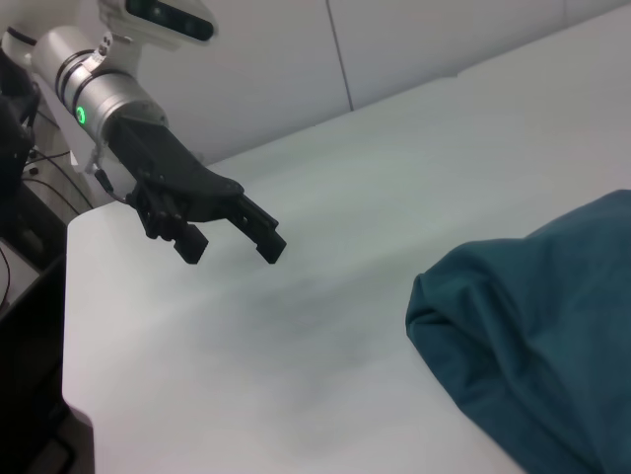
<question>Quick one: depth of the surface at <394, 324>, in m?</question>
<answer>Around 0.462 m.</answer>
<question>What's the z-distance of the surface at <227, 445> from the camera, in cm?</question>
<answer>Close to 40.2 cm.</answer>
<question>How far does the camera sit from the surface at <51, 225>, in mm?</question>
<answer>That's 1846 mm.</answer>
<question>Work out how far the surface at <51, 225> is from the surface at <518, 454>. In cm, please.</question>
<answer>Looks like 178.3 cm.</answer>
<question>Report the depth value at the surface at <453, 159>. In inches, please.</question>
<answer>Roughly 26.4 in from the viewpoint.</answer>
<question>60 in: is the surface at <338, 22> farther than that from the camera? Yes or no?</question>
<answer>no</answer>
